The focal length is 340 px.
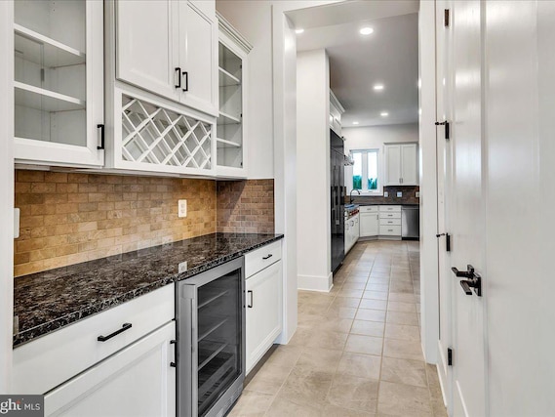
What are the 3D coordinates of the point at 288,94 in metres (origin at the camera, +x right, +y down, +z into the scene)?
(0.09, -0.96, 2.81)

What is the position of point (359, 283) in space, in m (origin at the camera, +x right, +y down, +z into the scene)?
(1.14, 1.04, 4.61)

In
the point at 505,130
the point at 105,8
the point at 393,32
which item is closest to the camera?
the point at 505,130

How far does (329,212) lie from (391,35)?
7.37 feet

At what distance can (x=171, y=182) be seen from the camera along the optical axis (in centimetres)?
233

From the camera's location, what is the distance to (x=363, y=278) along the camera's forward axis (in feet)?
16.0

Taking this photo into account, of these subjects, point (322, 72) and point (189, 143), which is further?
point (322, 72)

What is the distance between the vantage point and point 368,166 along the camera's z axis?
29.9 ft

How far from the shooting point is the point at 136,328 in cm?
119

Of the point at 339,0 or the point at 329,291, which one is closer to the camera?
the point at 339,0

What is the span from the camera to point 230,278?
74.2 inches

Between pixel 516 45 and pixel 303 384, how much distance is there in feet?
6.89

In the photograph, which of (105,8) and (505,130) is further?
(105,8)

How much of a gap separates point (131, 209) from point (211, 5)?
1366 millimetres

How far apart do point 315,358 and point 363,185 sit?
23.7 ft

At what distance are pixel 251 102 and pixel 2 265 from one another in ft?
7.57

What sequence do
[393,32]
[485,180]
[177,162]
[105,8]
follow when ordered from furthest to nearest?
[393,32] > [177,162] > [105,8] > [485,180]

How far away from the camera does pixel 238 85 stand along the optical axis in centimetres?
269

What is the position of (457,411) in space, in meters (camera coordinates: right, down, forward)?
(0.88, 0.99, 1.61)

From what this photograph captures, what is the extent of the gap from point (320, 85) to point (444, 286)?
124 inches

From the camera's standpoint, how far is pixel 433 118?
242 centimetres

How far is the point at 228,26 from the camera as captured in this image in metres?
2.37

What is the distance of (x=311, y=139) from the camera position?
441 centimetres
